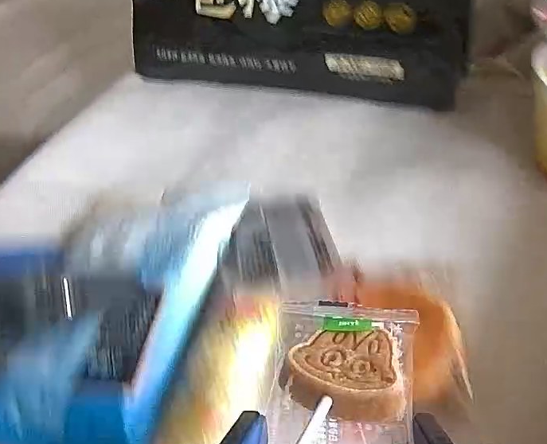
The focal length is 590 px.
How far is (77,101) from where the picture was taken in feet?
1.98

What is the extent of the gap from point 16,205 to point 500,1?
1.183ft

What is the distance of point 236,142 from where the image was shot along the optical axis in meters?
0.36

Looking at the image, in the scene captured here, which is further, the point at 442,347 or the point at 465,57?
the point at 465,57

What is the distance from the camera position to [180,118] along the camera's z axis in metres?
0.39

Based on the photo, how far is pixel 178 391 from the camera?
0.742 feet

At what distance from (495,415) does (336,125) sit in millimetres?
208

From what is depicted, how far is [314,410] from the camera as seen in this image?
128 mm

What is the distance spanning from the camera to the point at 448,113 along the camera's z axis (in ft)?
1.17

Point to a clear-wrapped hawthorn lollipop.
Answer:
(345, 425)

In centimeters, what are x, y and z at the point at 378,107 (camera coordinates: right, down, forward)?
(6.6, -7.4, 37.1)

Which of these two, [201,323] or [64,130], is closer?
[201,323]

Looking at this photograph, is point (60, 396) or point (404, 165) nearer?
point (60, 396)

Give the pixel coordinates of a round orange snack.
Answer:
(427, 337)

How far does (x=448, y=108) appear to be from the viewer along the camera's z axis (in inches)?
13.97

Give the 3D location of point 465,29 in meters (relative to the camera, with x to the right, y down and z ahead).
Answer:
(0.111, -0.117, 0.329)

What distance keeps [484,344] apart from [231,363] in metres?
0.11

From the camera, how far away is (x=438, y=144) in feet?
1.11

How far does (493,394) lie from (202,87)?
0.29 meters
